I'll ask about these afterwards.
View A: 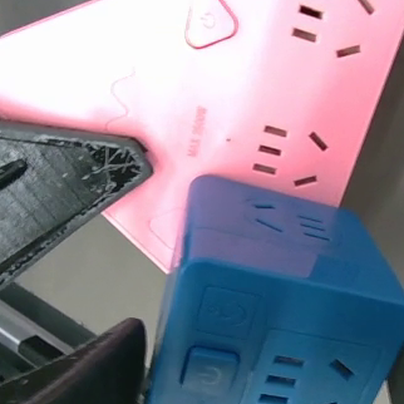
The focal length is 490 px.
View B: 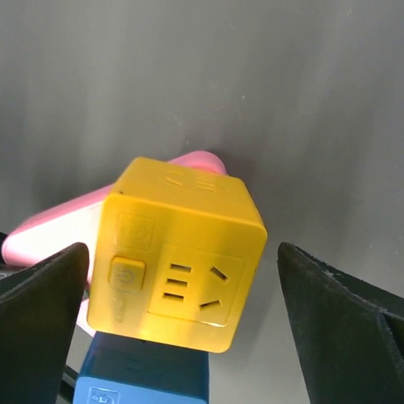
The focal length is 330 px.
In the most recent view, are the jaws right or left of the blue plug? Right.
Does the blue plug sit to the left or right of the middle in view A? Right.
